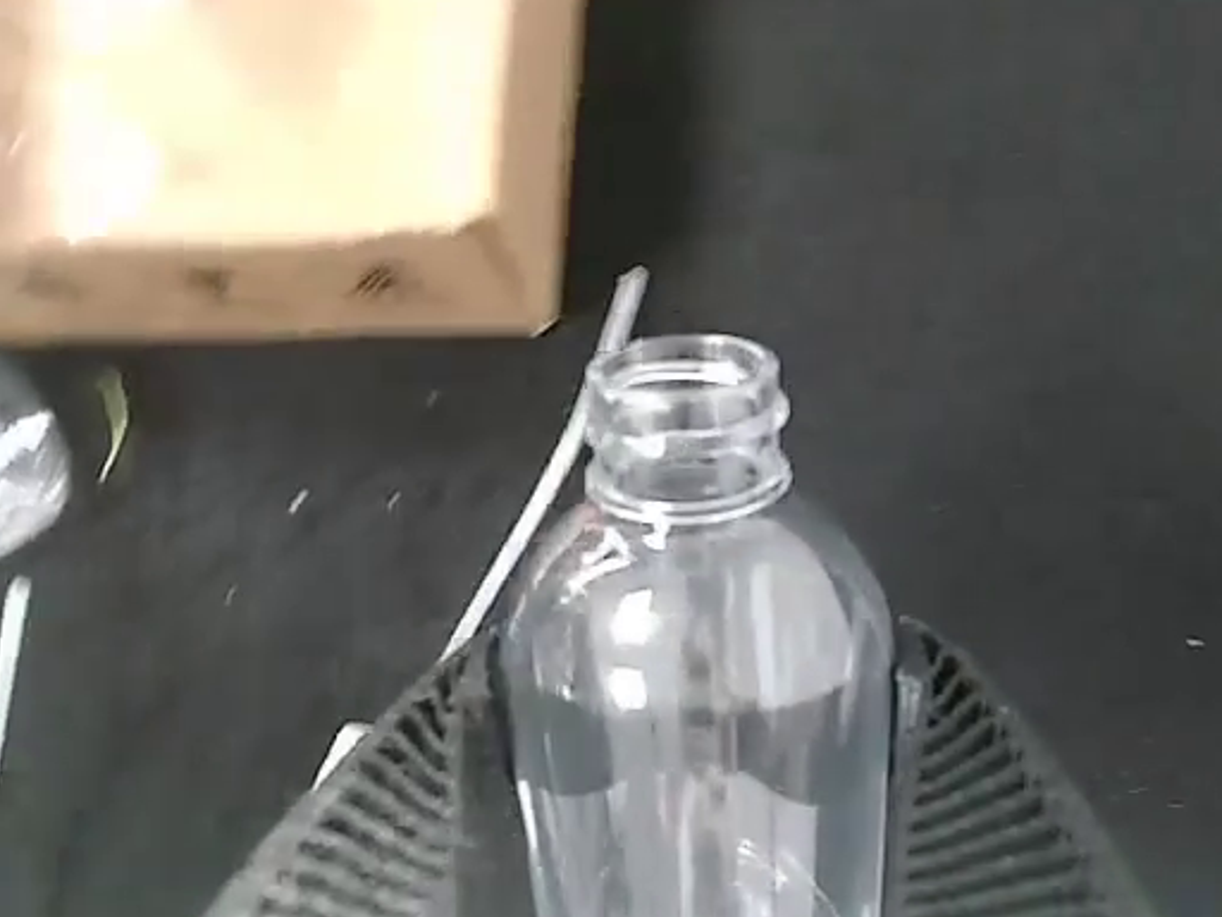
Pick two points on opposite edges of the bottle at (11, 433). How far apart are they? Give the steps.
Actual size ≈ 3.8 cm
Endpoints: (11, 366), (11, 550)
Size in pixels = 550 - 366 = 184 px
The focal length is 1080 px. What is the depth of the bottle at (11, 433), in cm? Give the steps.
Depth = focal length * actual size / size in pixels = 1080 * 3.8 / 184 = 22.3 cm
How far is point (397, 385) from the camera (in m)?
0.23
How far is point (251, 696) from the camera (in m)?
0.22
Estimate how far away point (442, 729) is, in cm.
11.2
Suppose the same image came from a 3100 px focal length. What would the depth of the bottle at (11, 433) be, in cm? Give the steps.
Depth = focal length * actual size / size in pixels = 3100 * 3.8 / 184 = 64.0 cm
